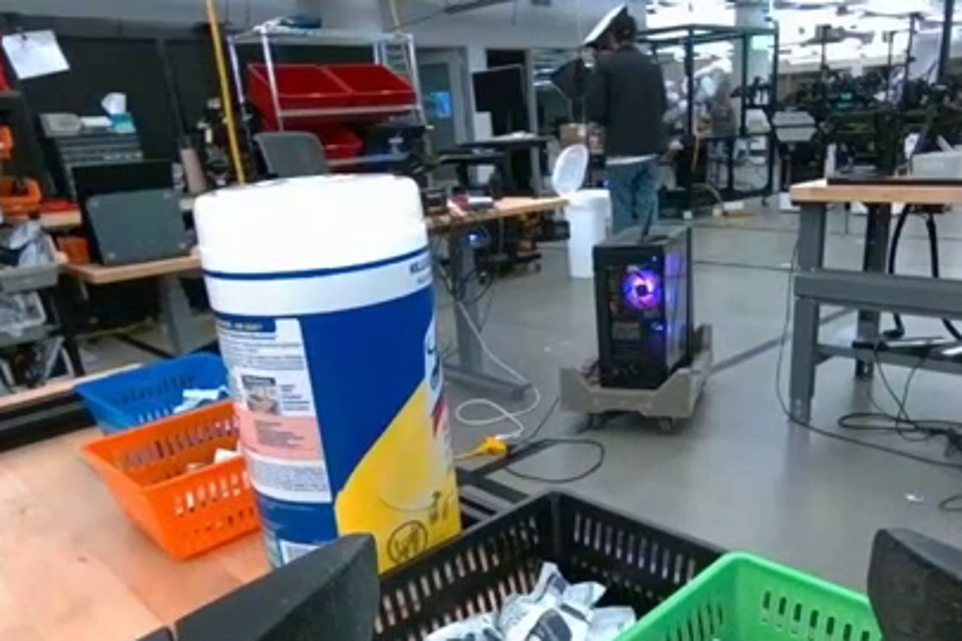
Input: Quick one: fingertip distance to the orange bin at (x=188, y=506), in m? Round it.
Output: Distance is 0.40 m.
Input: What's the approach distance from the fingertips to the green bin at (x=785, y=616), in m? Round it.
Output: Something like 0.17 m.
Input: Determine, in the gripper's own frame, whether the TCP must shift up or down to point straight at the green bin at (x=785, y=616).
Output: For pointing at the green bin at (x=785, y=616), the required vertical shift in the tool frame is down.
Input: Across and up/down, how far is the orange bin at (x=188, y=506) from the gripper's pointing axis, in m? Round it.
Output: It's 0.22 m left and 0.14 m down in the gripper's frame.
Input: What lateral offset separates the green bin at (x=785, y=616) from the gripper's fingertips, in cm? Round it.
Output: Something like 9 cm right.
